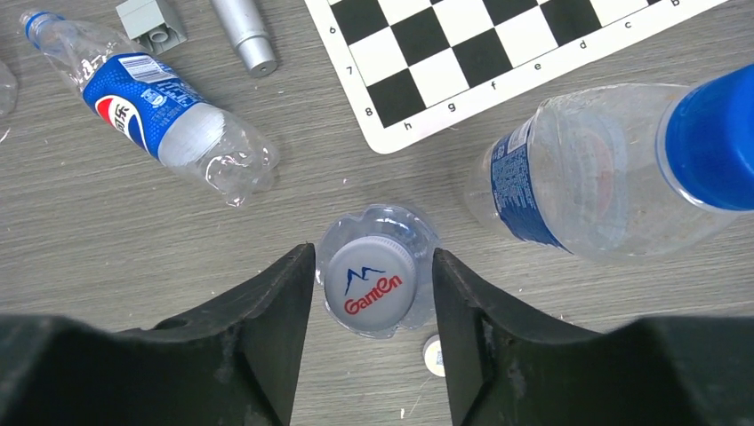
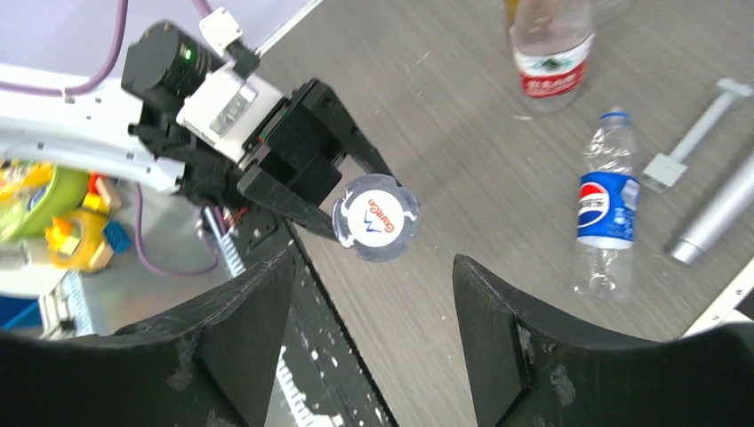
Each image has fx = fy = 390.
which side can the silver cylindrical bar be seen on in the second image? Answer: right
